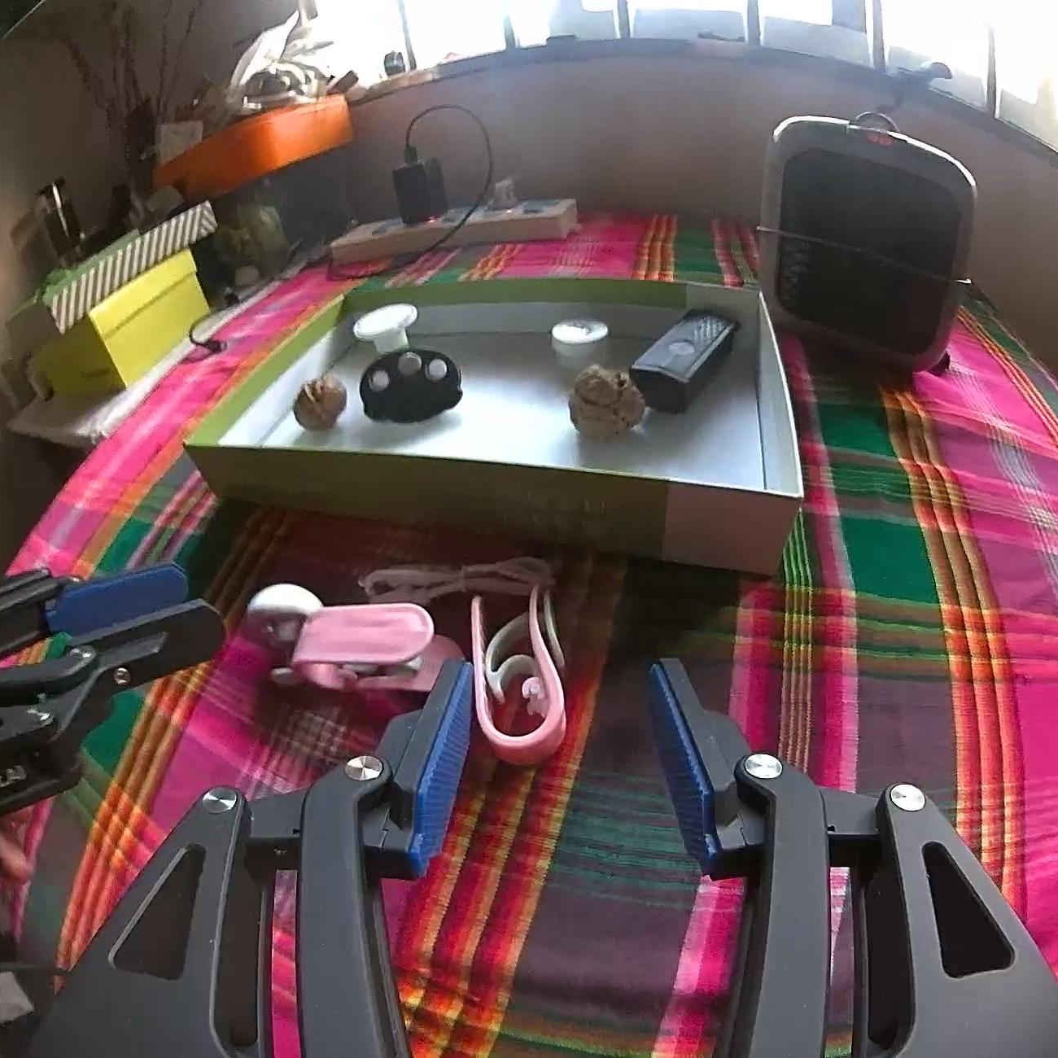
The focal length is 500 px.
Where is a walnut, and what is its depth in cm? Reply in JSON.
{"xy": [608, 405], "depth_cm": 17.7}
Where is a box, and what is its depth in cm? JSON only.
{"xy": [703, 487], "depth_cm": 12.7}
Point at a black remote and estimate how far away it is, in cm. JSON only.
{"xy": [675, 369], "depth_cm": 18.8}
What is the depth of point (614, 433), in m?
0.186
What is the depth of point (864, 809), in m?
0.066
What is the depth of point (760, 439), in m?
0.188
